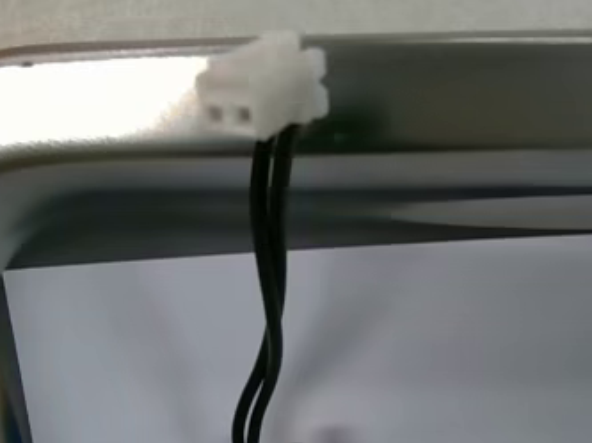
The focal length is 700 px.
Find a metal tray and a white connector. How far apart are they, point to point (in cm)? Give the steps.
Metal tray: at (466, 70), depth ≈ 7.0 cm
White connector: at (267, 88), depth ≈ 7.0 cm
Gap across the image ≈ 2.0 cm
Depth gap = 7.0 − 7.0 = 0.0 cm
Distance = √(gap across the image² + depth gap²) = √(2.0² + 0.0²) = 2.0 cm
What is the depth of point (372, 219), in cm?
9.9
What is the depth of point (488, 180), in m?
0.08
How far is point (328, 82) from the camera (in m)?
0.07
